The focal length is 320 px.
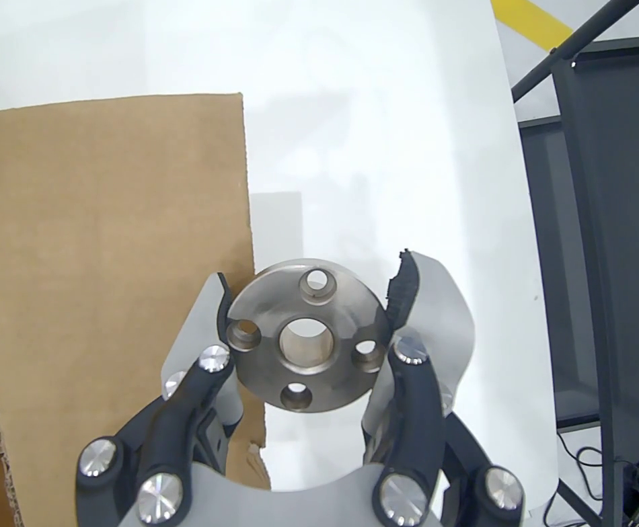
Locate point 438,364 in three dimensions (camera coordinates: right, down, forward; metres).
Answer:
(0.033, 0.029, 0.093)

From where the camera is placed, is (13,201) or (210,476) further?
(13,201)

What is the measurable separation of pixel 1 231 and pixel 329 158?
0.225m

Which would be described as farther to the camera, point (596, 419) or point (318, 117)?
point (596, 419)

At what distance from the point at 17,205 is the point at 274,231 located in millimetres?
183

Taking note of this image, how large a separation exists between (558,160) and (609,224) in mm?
414

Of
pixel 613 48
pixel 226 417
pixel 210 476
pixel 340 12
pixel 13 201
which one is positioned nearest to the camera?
pixel 210 476

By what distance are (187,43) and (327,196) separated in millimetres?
183

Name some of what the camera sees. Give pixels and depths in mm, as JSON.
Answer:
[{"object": "flat flange", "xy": [308, 344], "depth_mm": 122}]

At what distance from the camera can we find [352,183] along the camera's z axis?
0.281 m

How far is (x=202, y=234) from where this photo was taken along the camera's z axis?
0.132m

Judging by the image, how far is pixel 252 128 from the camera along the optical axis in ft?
0.914

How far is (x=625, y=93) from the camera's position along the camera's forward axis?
48.3 centimetres

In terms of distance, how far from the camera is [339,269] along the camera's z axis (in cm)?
11.0

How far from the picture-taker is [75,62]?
27.3 cm

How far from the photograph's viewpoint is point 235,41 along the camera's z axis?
27.4cm

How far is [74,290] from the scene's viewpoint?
125 millimetres

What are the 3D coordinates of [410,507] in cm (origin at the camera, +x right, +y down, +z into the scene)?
(1.6, 4.3, 5.4)
